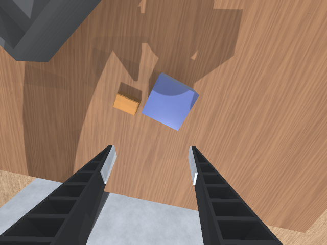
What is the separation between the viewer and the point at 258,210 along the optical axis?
0.831 ft

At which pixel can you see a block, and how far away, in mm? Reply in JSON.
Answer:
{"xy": [126, 102], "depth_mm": 176}

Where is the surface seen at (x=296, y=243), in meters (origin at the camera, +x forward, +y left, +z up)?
(1.298, -1.203, -1.092)

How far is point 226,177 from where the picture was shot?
0.231m

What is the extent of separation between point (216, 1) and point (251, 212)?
0.188m

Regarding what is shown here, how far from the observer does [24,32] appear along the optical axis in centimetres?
16.5

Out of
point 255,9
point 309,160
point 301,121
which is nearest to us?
point 255,9

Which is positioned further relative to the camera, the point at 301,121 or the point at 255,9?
the point at 301,121

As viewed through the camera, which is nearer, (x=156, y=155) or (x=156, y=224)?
(x=156, y=155)

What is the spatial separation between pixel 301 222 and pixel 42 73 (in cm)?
47.5

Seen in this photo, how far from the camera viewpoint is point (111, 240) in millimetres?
462

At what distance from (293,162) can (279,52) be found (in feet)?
0.529

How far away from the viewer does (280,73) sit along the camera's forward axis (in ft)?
0.564

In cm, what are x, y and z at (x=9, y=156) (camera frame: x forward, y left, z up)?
(23.7, 25.4, -5.6)

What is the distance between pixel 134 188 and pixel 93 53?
0.699 ft

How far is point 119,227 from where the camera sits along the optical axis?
0.501 metres

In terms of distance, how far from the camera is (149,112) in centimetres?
15.1

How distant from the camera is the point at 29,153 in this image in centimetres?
23.3
